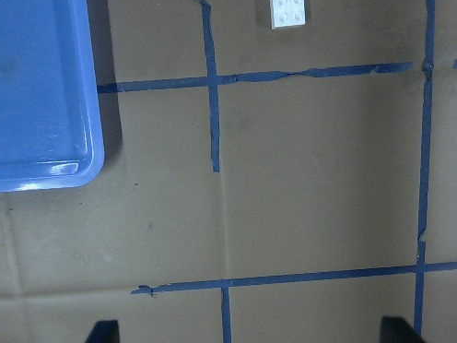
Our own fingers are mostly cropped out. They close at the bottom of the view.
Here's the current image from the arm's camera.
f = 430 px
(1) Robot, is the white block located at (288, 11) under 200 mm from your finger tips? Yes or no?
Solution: no
